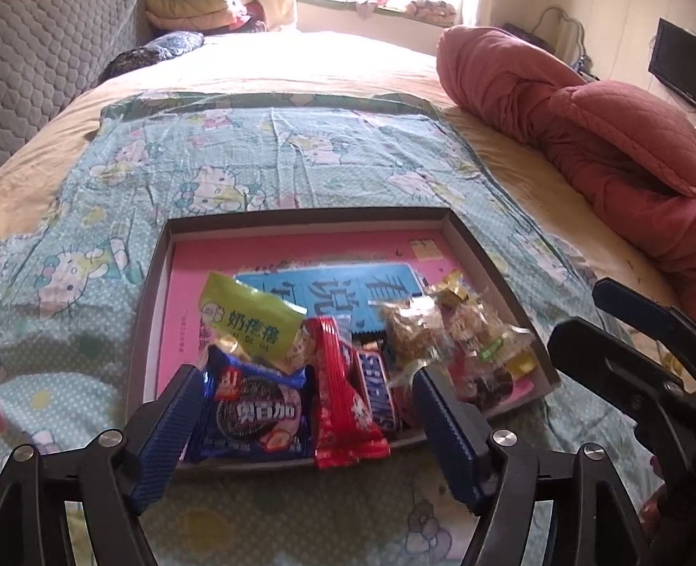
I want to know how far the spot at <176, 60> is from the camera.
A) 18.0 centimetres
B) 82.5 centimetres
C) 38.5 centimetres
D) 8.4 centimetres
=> B
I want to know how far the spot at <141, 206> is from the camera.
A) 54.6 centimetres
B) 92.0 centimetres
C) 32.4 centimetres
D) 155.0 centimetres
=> C
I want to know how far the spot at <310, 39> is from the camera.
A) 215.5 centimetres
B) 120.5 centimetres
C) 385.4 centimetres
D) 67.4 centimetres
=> B
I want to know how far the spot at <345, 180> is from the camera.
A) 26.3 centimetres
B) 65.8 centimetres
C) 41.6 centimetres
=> C
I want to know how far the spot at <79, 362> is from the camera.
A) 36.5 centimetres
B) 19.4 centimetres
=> B
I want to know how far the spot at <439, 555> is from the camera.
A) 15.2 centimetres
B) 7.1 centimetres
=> A
